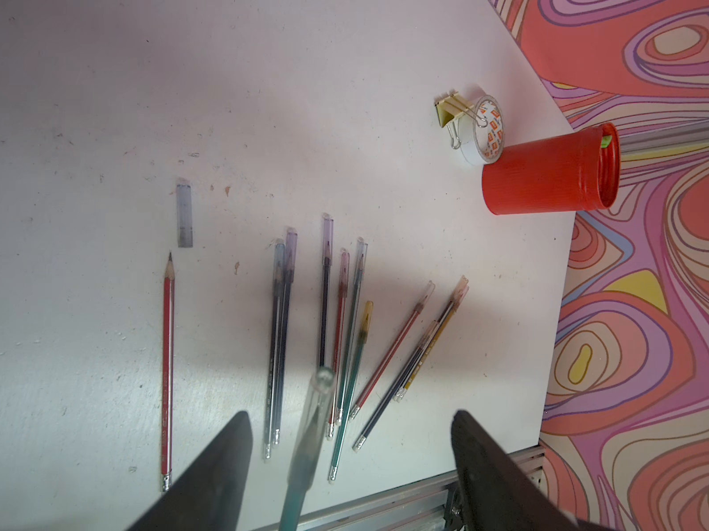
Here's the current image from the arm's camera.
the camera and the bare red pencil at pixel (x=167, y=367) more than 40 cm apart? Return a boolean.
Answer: false
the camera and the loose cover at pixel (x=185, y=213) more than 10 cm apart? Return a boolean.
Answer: true
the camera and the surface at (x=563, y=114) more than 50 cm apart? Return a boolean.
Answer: true
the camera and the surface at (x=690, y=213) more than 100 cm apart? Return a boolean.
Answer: false
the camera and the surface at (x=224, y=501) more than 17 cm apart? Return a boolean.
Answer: false
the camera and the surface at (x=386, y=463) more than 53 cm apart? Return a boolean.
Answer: false
